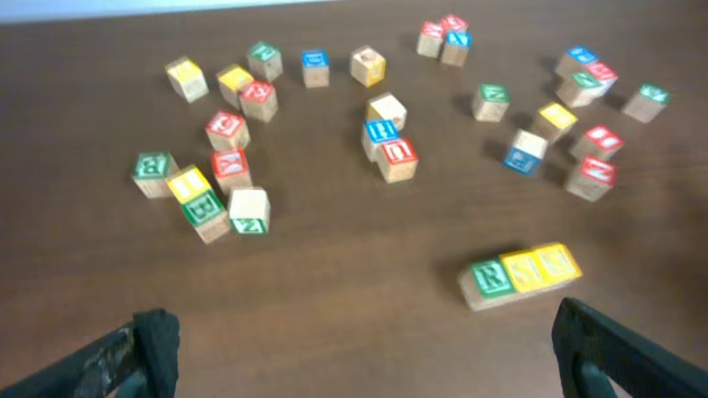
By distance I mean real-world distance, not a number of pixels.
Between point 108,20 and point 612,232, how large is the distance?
0.703 meters

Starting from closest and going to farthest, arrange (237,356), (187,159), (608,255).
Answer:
(237,356) < (608,255) < (187,159)

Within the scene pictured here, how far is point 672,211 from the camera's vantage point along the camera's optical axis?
14.87 inches

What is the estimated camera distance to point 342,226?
1.146 feet

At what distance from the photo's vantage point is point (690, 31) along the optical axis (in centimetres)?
57.7

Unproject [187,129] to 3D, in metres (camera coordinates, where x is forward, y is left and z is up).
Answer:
(0.409, 0.191, 0.080)

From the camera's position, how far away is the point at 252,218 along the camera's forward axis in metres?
0.316

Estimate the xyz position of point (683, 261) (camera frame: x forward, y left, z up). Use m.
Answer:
(0.346, -0.320, -0.060)

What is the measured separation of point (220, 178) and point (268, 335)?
150 mm

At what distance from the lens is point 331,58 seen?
1.612 feet

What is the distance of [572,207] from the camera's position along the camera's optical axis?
0.375m

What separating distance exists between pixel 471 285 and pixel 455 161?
0.153 m

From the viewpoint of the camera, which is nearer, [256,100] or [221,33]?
[256,100]

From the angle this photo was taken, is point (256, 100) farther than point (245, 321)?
Yes

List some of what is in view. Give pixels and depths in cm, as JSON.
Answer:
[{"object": "yellow cubes", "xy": [521, 269], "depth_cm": 30.0}]

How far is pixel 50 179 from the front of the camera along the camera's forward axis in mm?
363

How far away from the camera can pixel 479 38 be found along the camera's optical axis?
53.5 centimetres

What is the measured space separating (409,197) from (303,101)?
18.3 centimetres
